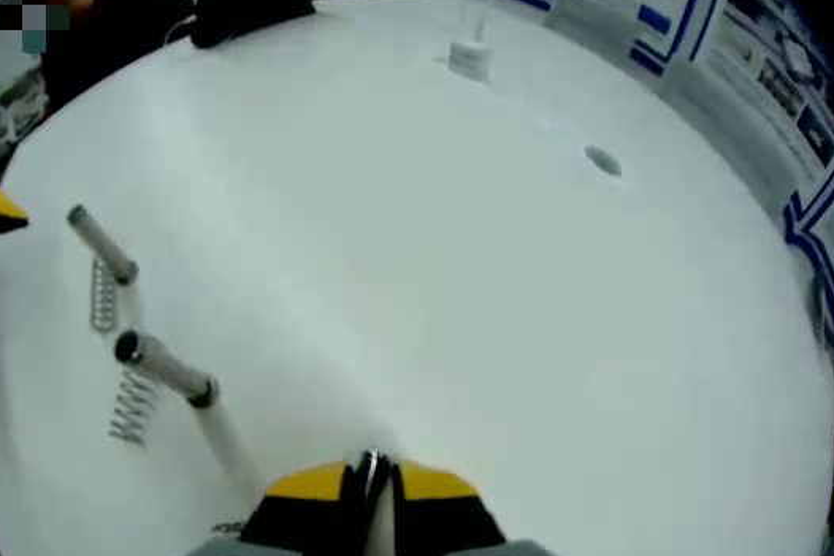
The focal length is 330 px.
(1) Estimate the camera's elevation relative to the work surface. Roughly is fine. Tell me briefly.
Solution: The camera is at 136 millimetres.
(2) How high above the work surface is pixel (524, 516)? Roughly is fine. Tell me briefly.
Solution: It's 0 millimetres up.
